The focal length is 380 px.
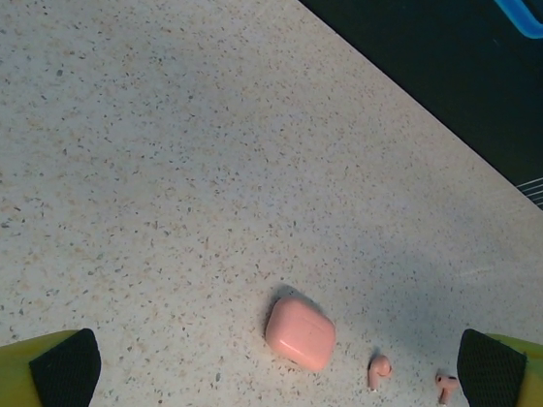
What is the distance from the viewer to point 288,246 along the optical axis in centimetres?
32.5

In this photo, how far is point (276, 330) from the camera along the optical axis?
0.276m

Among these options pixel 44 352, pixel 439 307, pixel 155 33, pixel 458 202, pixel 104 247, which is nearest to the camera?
pixel 44 352

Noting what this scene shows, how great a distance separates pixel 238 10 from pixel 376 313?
0.328 meters

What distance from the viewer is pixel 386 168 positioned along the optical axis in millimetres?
443

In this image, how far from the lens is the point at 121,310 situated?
234 mm

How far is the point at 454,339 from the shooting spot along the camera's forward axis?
42.3 cm

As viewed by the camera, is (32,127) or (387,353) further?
(387,353)

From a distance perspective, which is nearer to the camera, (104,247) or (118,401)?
(118,401)

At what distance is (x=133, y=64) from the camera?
0.291 m

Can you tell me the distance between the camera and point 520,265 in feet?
1.887

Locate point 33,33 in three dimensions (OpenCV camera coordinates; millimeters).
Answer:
(-160, -114, 254)

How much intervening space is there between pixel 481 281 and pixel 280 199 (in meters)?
0.333

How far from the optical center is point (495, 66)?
46.8cm

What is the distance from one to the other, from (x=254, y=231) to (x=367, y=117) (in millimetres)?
228

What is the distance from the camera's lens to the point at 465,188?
54.5 cm

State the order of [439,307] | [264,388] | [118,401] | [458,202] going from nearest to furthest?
[118,401] → [264,388] → [439,307] → [458,202]

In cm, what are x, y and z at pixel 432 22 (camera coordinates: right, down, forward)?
(18.7, -20.9, 43.7)

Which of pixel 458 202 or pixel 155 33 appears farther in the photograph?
pixel 458 202

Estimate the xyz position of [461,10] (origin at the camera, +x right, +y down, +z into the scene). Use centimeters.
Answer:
(21.1, -21.5, 41.9)

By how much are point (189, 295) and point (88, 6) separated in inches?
8.93

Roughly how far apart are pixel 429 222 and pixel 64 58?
1.350ft

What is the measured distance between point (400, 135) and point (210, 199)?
0.972 ft
